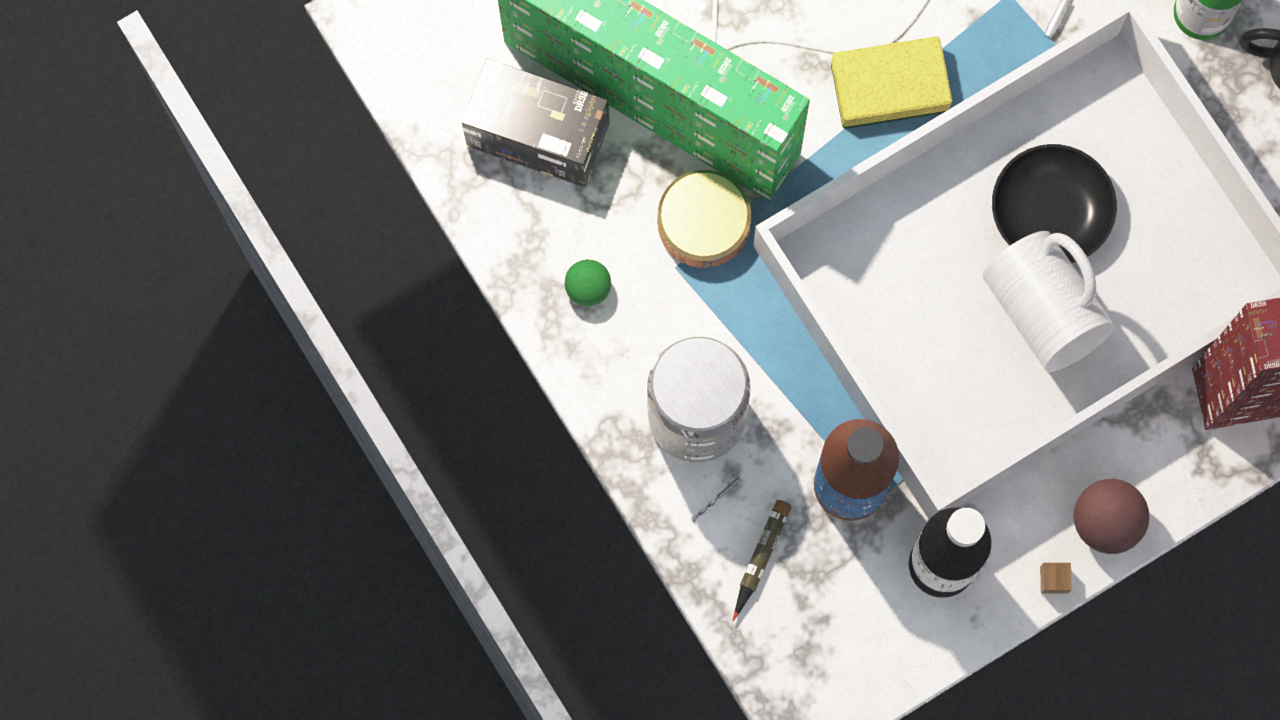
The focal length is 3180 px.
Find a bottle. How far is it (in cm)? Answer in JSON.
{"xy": [855, 469], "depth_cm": 268.2}
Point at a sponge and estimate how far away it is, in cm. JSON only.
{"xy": [891, 82], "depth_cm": 289.9}
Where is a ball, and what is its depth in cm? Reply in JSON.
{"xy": [587, 282], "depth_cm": 285.4}
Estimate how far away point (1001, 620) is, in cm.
283.4
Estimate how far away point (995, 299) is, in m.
2.888
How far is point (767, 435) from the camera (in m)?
2.869
